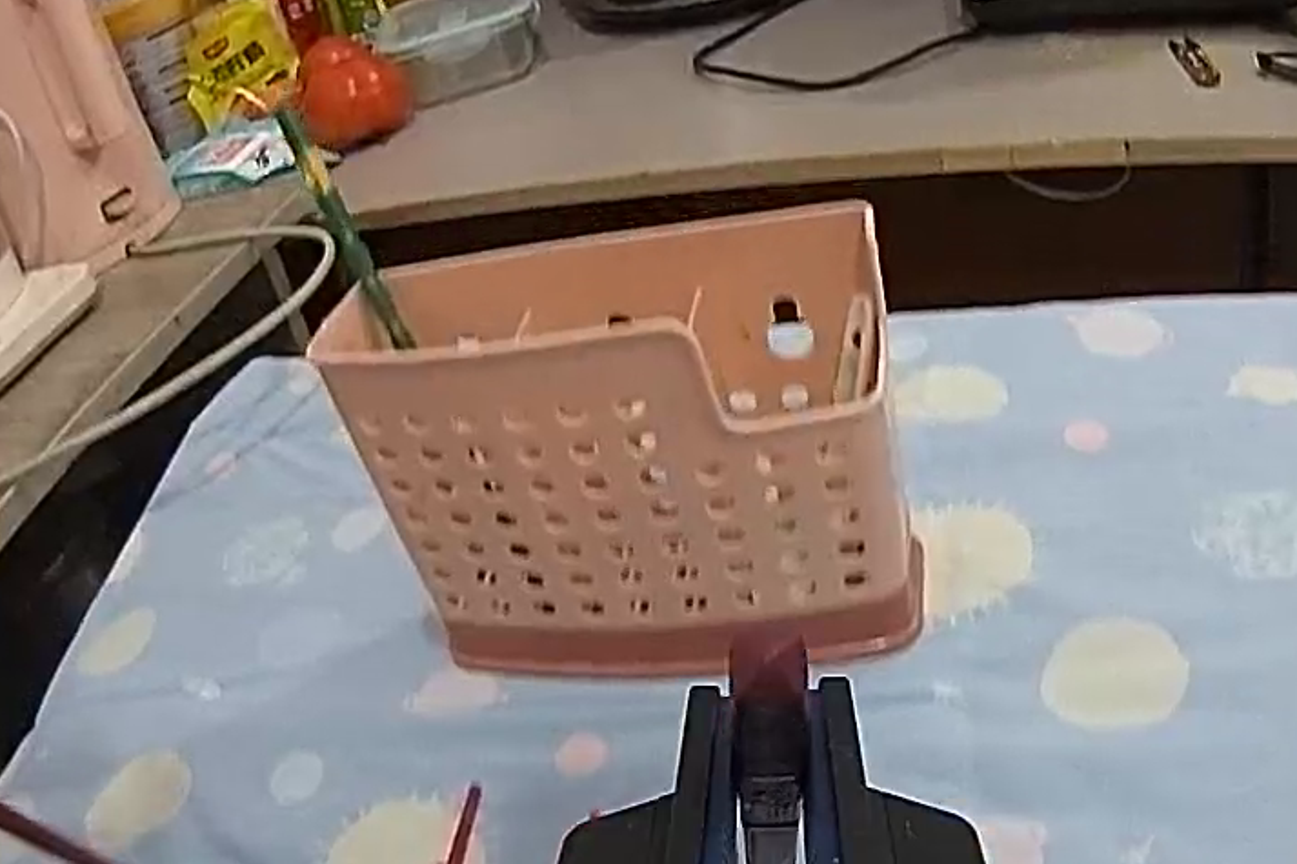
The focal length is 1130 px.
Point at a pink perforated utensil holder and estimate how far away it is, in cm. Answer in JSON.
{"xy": [628, 462], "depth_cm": 35.6}
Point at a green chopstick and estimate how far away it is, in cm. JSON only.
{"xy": [357, 250], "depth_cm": 39.1}
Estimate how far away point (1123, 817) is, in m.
0.325
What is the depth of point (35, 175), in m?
0.661
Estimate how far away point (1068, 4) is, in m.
0.802
